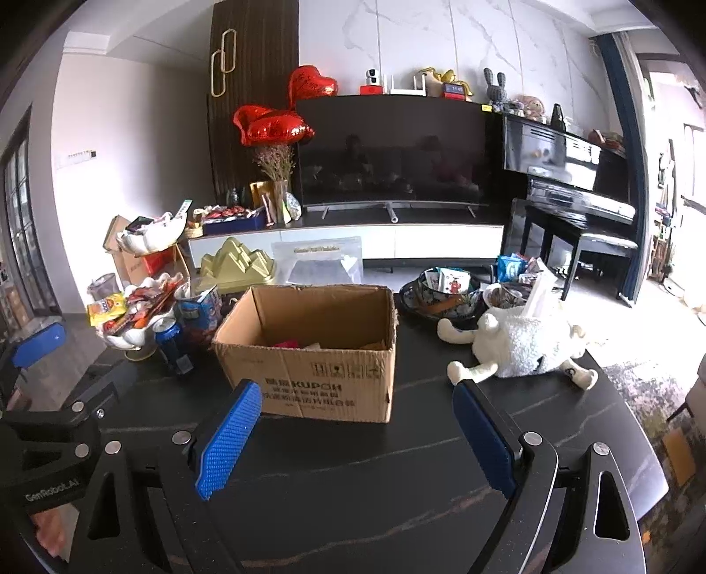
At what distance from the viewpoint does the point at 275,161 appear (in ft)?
4.720

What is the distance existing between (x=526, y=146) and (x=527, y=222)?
2.205ft

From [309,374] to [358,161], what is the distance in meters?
1.536

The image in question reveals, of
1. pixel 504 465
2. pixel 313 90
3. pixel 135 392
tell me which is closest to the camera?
pixel 504 465

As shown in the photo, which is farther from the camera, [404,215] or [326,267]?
[404,215]

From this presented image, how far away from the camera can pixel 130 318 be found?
449 millimetres

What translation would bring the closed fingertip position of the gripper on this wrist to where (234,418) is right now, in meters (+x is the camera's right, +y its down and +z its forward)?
(-0.047, 0.007, -0.040)

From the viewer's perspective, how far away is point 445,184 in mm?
1582

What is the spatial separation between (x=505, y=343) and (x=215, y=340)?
0.441 meters

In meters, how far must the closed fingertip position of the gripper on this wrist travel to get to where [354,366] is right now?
0.184

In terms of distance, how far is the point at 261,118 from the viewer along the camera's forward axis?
1.166 metres

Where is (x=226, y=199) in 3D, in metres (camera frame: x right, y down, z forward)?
(-0.948, -0.754, 1.704)

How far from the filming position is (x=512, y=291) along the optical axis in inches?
21.42

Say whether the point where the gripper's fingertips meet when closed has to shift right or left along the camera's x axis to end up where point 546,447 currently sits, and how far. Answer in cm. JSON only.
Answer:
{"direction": "right", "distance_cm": 6.0}

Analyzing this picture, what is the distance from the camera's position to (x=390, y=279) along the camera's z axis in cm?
167.2

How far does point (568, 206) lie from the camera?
121.3cm

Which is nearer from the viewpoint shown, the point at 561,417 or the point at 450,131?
the point at 561,417

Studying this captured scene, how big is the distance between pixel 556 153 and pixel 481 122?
56.8 centimetres

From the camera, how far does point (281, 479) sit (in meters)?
0.296

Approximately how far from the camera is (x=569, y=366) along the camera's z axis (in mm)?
397

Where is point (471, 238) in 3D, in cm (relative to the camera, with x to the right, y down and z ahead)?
(66.8, -38.3, 145.7)

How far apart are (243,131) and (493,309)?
1.700m

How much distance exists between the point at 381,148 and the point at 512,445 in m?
1.723

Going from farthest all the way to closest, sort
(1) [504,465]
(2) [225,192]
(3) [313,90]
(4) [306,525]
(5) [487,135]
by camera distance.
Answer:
(2) [225,192] → (5) [487,135] → (3) [313,90] → (4) [306,525] → (1) [504,465]

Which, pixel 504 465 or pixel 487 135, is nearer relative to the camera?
pixel 504 465

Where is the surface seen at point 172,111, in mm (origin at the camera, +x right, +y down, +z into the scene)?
(-2160, -2253, 2006)

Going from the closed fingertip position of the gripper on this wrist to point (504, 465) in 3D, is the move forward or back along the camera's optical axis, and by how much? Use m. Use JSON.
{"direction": "back", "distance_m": 0.063}
